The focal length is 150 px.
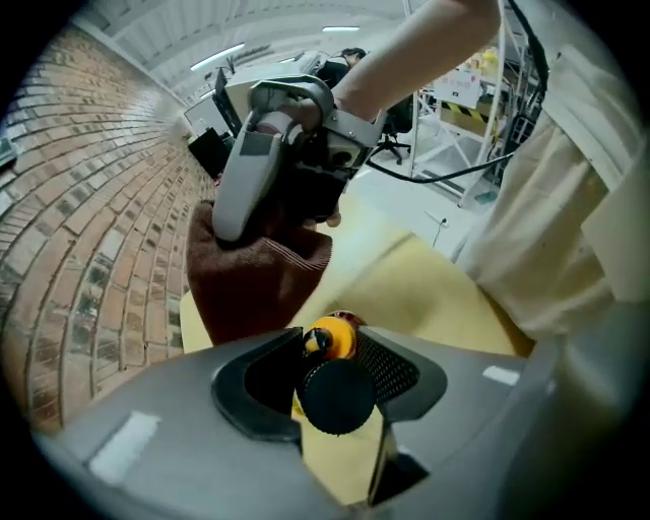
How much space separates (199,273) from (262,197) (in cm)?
7.6

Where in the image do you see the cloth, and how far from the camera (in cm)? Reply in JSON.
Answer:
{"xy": [254, 279], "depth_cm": 10.5}

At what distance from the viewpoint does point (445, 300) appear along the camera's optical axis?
0.20 m

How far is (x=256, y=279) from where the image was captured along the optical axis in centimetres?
10.6

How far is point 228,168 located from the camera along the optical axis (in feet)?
0.32

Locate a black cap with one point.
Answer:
[336, 396]

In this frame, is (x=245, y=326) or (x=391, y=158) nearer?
(x=245, y=326)

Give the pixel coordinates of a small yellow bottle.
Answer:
[330, 339]

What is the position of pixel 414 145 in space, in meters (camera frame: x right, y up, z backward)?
(0.776, 0.969, -1.073)

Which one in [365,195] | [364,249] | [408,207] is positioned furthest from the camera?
[365,195]

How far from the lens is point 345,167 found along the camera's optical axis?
14.1 cm

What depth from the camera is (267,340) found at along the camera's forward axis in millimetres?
66

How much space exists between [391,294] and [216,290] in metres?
0.23

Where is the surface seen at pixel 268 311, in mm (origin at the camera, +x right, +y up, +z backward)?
(-45, -44, -111)

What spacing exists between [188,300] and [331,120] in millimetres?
545

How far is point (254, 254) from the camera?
4.12 inches

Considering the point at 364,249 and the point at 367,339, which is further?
the point at 364,249

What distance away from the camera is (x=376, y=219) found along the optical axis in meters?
0.32

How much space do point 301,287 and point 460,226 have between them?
1.46 meters

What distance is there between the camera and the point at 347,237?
1.028 ft
